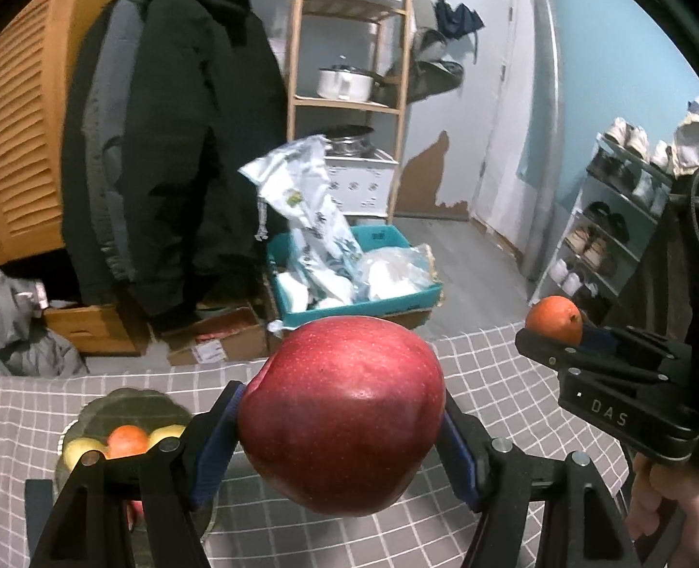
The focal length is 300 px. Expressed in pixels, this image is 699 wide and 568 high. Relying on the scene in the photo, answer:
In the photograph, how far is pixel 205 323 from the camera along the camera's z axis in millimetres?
771

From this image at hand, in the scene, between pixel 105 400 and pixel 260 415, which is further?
pixel 105 400

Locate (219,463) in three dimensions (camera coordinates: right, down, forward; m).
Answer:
(-0.038, 0.052, 0.070)

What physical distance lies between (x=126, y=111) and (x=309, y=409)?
0.573m

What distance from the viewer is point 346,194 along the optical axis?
30.51 inches

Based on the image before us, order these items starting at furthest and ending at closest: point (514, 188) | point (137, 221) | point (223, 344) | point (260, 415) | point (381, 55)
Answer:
point (514, 188)
point (381, 55)
point (223, 344)
point (137, 221)
point (260, 415)

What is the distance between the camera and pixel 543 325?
162 millimetres

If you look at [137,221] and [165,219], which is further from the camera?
[165,219]

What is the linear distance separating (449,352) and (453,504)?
247 mm

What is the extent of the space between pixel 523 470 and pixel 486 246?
6.119 ft

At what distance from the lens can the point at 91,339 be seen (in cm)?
65.8

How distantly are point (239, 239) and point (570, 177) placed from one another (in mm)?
1579

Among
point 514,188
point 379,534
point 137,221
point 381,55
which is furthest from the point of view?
point 514,188

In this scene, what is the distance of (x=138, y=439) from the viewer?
0.805 ft

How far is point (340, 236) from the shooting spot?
700 mm

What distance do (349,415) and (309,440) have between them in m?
0.012

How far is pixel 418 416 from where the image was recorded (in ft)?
0.236

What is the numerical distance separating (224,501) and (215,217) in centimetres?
54.0

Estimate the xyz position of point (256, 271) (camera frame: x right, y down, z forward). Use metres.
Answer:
(-0.213, -0.031, 0.658)

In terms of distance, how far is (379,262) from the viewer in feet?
2.108

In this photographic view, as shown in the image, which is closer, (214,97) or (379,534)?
(379,534)

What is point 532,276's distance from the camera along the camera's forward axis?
1.444 metres

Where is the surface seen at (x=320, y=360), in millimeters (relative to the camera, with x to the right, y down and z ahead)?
(-8, 20, 75)
